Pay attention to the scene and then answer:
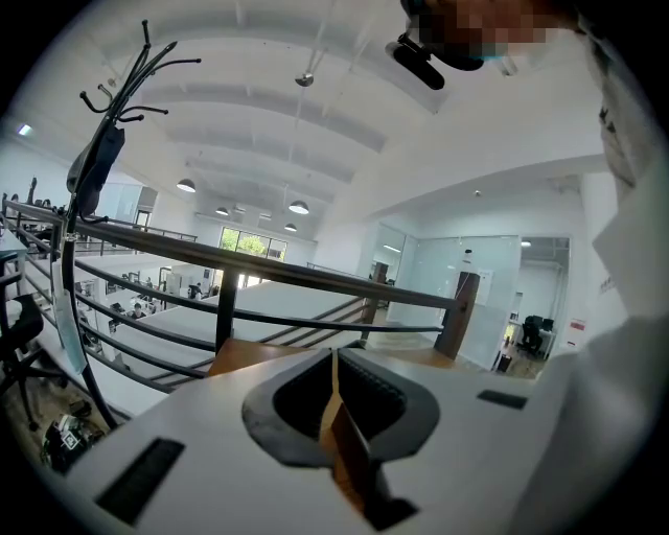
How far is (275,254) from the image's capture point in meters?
5.591

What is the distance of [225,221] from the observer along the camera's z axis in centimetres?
516.6

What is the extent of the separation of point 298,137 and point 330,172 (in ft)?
4.237

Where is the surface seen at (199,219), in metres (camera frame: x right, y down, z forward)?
(-5.362, -1.948, 4.949)

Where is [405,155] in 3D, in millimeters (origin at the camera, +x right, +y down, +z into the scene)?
(1112, -1821, 2074)

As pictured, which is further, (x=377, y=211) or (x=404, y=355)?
(x=377, y=211)

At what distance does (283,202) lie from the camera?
5.626 metres

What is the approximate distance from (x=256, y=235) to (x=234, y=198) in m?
1.844

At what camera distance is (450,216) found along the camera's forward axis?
2986 mm

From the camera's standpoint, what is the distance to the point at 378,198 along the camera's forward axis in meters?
2.624

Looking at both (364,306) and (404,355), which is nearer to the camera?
(404,355)

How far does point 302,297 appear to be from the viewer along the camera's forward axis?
7.368 ft

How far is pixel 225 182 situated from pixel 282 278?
21.111 feet

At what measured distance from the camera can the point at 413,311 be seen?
11.549 ft

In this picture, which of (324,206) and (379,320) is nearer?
(379,320)

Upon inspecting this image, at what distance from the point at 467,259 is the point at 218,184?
732.9 centimetres

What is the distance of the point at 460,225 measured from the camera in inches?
108.71

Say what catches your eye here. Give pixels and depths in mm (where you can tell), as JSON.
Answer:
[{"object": "metal railing", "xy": [262, 272], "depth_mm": 550}, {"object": "coat stand", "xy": [69, 249]}]
